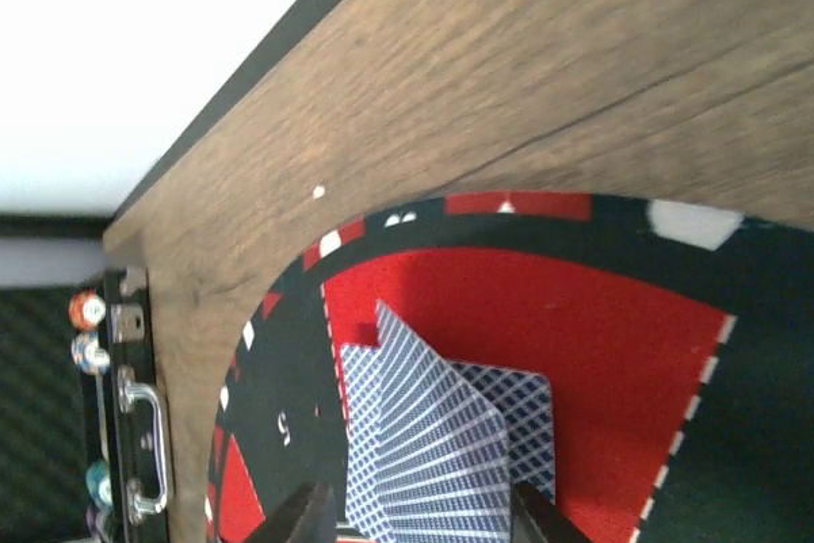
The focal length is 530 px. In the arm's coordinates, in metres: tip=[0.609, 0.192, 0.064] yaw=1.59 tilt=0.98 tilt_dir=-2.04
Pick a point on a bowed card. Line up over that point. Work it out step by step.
Bowed card: at (443, 484)
Spot straight below the gripper: (490, 488)
Offset right in the picture ~ -0.016 m
Offset up in the picture ~ -0.004 m
Picture right, in the arm's axes = (cos(yaw), sin(yaw)) = (cos(1.59), sin(1.59)) = (-0.019, 1.000)
Picture up, in the arm's axes = (-sin(yaw), cos(yaw)) = (-1.000, -0.019)
Move = offset right * picture right + offset up * picture up = -0.016 * (-0.019, 1.000) + (-0.004) * (-1.000, -0.019) = (0.004, -0.016) m
Goal = tip + move = (0.609, 0.192) + (0.004, -0.016) = (0.613, 0.176) m
Length of the move = sqrt(0.004**2 + (-0.016)**2) = 0.016 m
Already lined up (within 0.02 m)? 0.016 < 0.02, so yes
